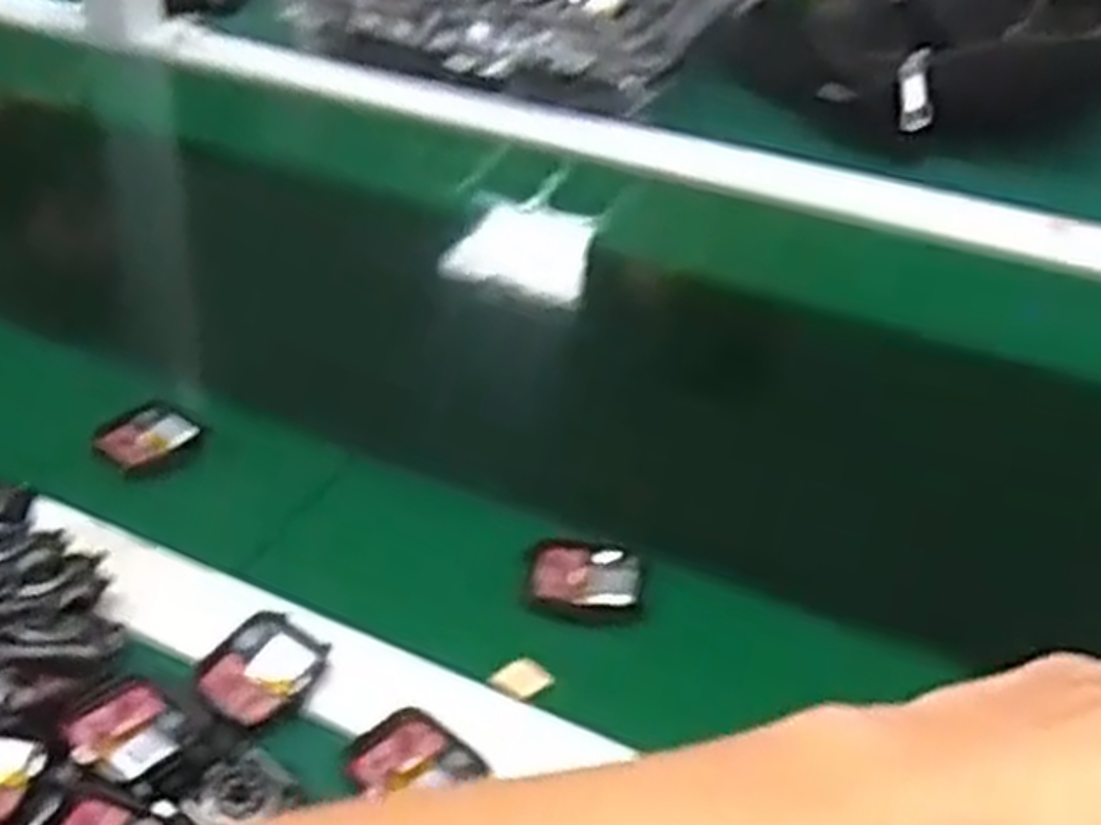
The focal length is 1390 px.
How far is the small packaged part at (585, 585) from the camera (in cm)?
53.1
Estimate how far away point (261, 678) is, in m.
0.484
